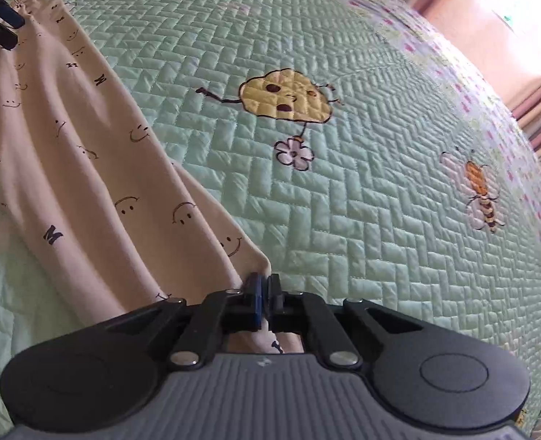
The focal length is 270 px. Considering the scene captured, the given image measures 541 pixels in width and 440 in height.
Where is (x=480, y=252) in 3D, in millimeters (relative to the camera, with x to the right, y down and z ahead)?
(254, 41, 254)

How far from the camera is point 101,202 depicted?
121 millimetres

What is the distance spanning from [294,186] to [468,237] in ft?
0.746

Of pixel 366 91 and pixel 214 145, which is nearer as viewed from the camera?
pixel 214 145

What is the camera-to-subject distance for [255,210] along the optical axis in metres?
0.176

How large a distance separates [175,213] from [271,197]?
6.6 cm

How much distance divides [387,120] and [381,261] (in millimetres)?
171

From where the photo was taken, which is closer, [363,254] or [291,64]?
[363,254]

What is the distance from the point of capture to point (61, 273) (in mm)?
103

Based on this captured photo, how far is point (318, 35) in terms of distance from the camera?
0.309 meters

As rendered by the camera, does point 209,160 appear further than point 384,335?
Yes

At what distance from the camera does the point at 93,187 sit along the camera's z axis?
0.405 ft

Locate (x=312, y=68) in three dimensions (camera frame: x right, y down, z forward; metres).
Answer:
(0.047, -0.167, 0.264)

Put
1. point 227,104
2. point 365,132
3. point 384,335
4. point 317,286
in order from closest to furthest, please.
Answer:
point 384,335 < point 317,286 < point 227,104 < point 365,132

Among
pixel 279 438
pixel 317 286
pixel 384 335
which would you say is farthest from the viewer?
pixel 317 286

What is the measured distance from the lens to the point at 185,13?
0.243 m

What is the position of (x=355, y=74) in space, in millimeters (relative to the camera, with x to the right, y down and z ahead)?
(107, -182, 293)

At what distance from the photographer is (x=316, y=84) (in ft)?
0.831

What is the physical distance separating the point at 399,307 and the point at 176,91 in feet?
0.802

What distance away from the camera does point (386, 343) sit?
2.31 inches

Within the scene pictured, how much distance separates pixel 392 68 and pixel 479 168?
8.46 inches

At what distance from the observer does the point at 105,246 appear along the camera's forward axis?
0.381ft

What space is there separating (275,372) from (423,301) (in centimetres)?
19.4
